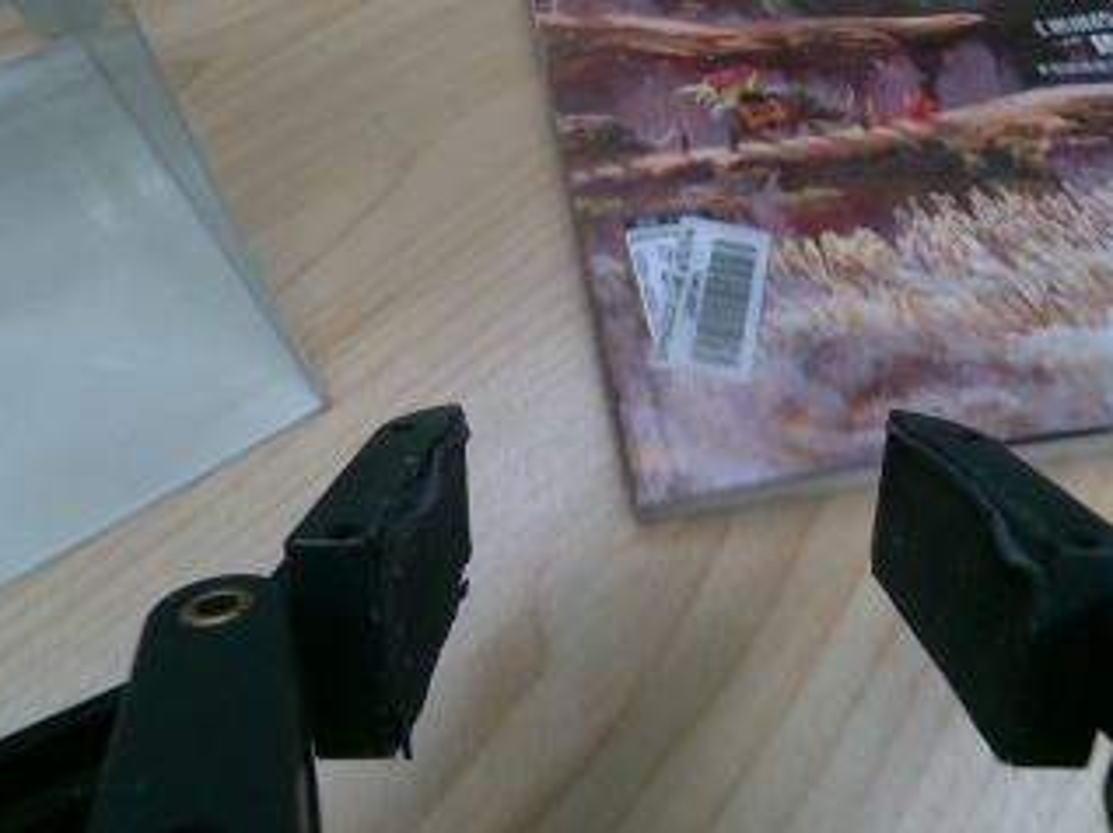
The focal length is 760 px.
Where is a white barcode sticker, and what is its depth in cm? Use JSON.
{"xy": [719, 260], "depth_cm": 15.7}
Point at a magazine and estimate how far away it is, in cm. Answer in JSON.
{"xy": [922, 215], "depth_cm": 16.9}
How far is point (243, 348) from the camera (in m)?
0.148
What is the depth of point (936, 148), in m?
0.181
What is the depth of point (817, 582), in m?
0.133
